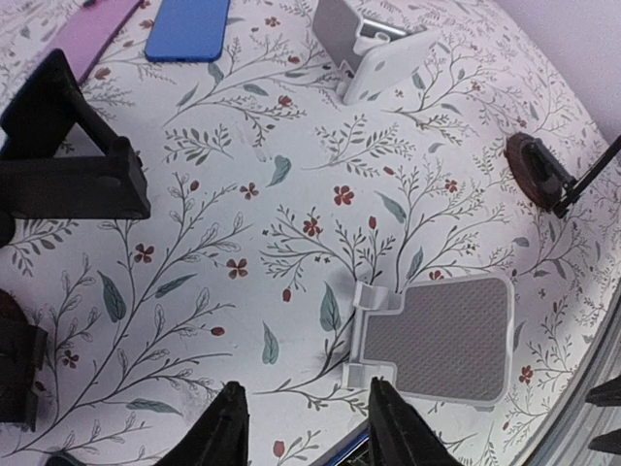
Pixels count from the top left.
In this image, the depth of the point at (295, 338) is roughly 7.9 in.
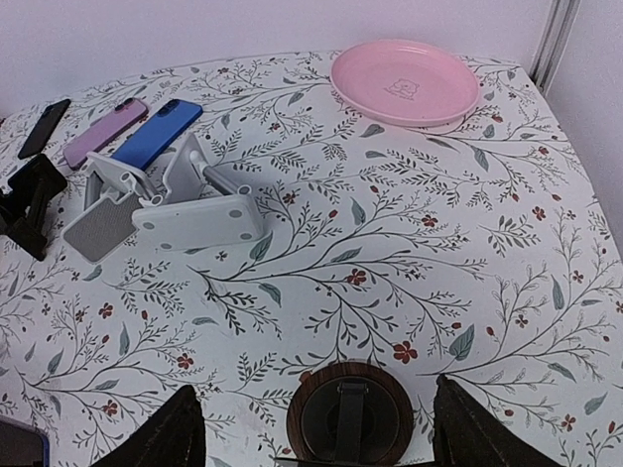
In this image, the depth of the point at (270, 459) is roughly 8.4 in.
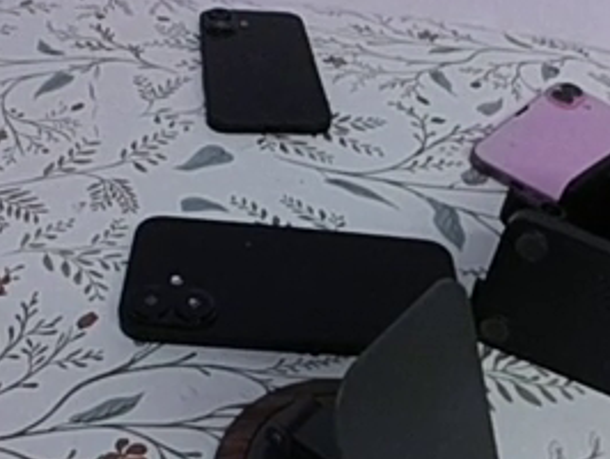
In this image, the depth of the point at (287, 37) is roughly 20.3 in.
